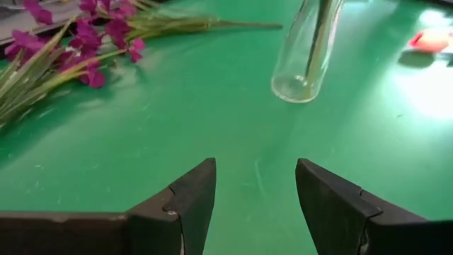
Query: The gripper should point straight at the pink flower at column 137, row 47. How far must it move in each in-plane direction?
Result: Left by 13.2 centimetres and up by 5.5 centimetres.
Query: If we only count the gripper's forward direction, how far is the pink flower at column 137, row 47 from the fingertips?
Result: 22.6 centimetres.
